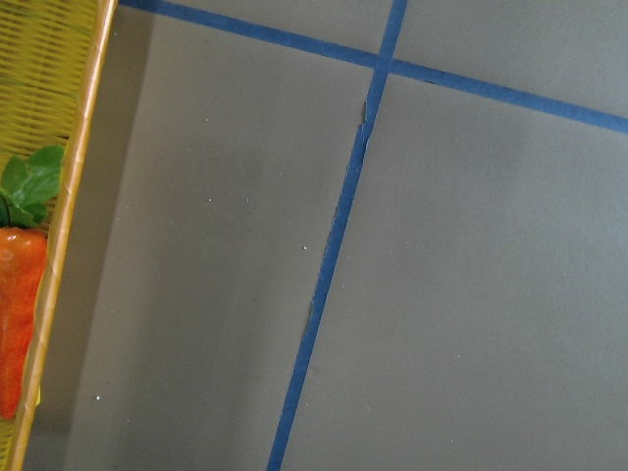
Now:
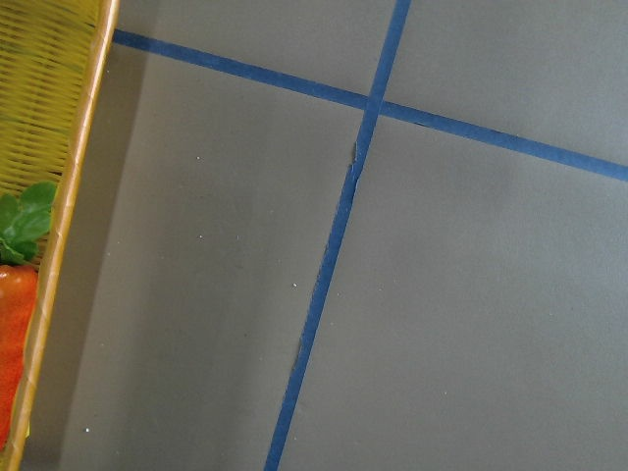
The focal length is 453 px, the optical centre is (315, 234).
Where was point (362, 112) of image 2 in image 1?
[372, 71]
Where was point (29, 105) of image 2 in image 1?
[37, 68]
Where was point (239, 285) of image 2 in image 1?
[249, 248]
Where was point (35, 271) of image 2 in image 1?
[45, 236]
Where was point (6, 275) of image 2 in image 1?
[15, 237]
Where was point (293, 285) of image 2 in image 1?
[304, 248]
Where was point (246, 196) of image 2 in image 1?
[255, 158]
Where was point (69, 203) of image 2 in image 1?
[78, 159]
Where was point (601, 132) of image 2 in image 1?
[615, 88]
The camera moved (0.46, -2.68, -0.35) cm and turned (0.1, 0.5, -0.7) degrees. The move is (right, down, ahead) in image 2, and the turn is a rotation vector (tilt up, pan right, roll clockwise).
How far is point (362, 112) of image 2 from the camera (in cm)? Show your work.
Same point in image 1: (372, 71)
Lens distortion: small
Without the rotation = (372, 71) rotated by (-0.1, -0.5, 0.7) degrees = (370, 73)
Disparity in y = 73 − 112 = -39 px
Pixels from centre = 73 − 234 = -161 px
Depth = (focal length × move down − pixels from centre × move ahead) ÷ disparity = (453 × (-2.68) − (-161) × (-0.35)) ÷ (-39) = (-1214.04 − 56.35) ÷ (-39) = -1270.39 ÷ (-39) = 32.6 cm
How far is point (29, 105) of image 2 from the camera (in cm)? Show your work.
Same point in image 1: (37, 68)
Lens distortion: small
Without the rotation = (37, 68) rotated by (-0.1, -0.5, 0.7) degrees = (34, 65)
Disparity in y = 65 − 105 = -40 px
Pixels from centre = 65 − 234 = -169 px
Depth = (focal length × move down − pixels from centre × move ahead) ÷ disparity = (453 × (-2.68) − (-169) × (-0.35)) ÷ (-40) = (-1214.04 − 59.15) ÷ (-40) = -1273.19 ÷ (-40) = 31.8 cm
